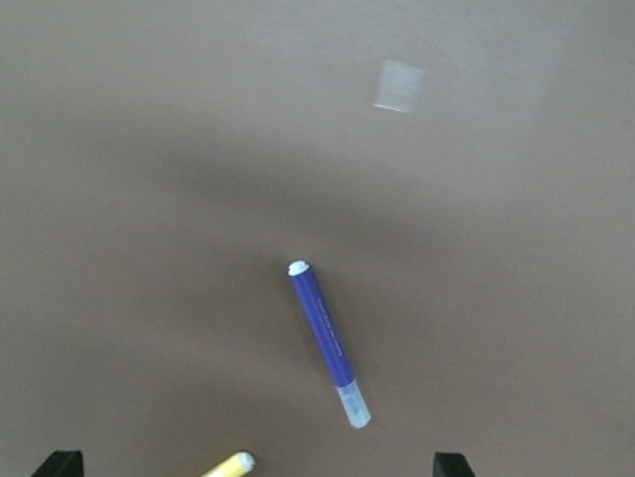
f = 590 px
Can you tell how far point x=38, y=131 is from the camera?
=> 402 mm
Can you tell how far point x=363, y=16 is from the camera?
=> 374 mm
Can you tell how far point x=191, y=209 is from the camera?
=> 412 mm
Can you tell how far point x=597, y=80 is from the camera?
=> 379 mm
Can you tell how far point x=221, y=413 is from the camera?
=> 452 mm
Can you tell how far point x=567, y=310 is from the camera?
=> 418 mm
